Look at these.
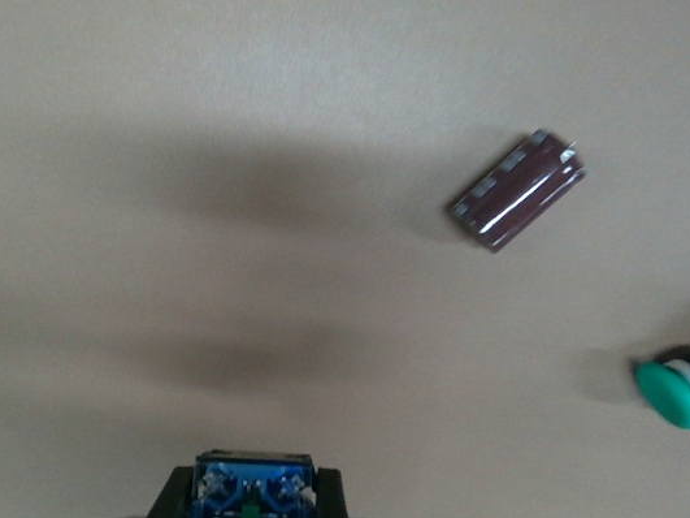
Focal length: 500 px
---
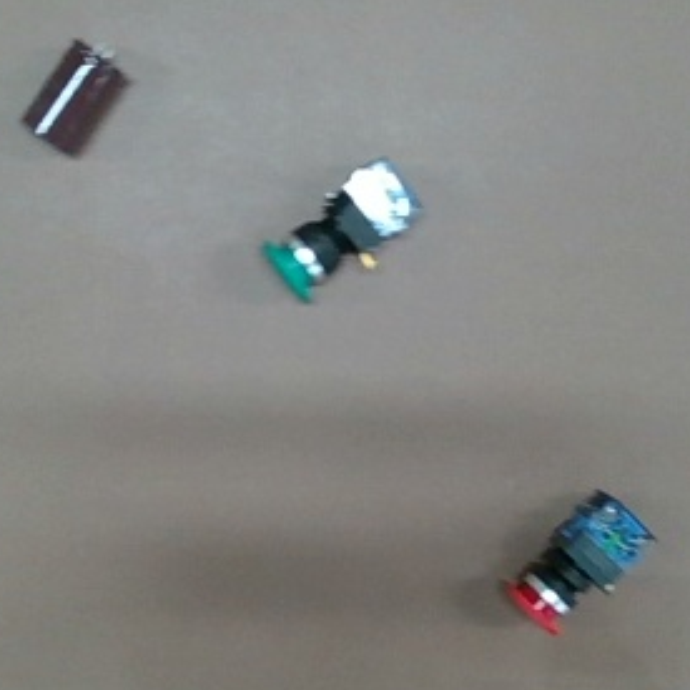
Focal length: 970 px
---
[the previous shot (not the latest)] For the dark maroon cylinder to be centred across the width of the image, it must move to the left.
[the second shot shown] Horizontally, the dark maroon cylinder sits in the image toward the left.
